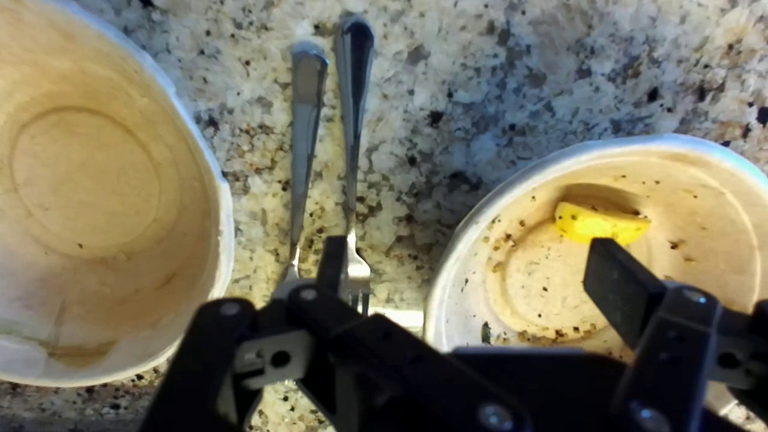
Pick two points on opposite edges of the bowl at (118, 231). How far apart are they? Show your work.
True size ≈ 17.0 cm
Edge pixels: (116, 30), (116, 378)
Size in pixels = 378 - 30 = 348 px
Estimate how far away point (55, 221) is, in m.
0.267
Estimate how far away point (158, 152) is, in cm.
25.7
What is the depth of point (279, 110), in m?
0.255
